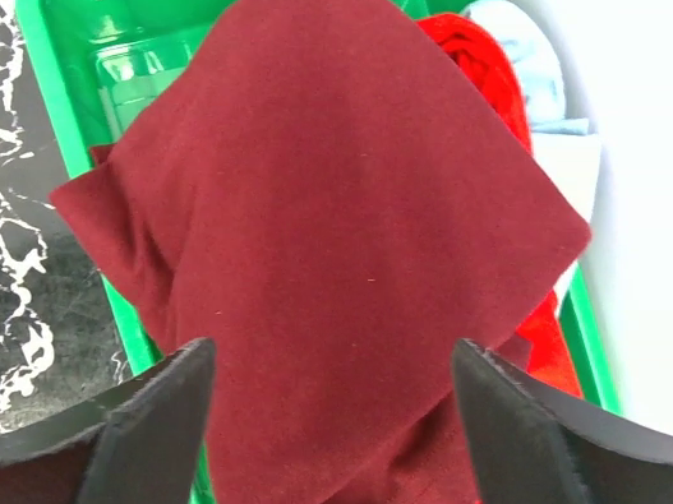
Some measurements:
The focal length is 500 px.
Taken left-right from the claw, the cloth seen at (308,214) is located 0.9 cm left.
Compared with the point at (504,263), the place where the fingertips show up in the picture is lower.
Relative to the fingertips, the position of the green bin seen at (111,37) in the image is higher.
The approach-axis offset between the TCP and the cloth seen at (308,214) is 5.9 cm.
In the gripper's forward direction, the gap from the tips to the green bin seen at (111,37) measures 21.3 cm.
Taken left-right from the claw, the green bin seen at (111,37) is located 12.8 cm left.
